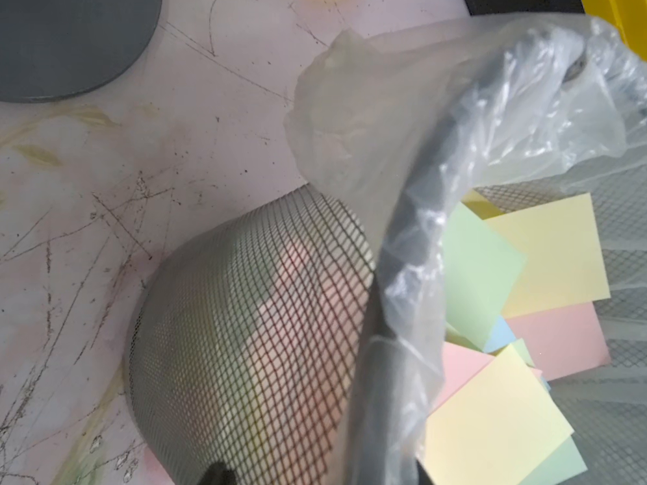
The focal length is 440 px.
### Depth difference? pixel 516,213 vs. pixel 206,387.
1.8 inches behind.

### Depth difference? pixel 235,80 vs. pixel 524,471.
6.2 inches behind.

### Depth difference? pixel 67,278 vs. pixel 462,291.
3.2 inches behind.

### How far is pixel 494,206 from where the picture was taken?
About 8.6 inches from the camera.

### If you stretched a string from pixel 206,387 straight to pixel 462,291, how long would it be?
Somewhere around 4.5 inches.

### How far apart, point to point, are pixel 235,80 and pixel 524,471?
Close to 12.4 inches.

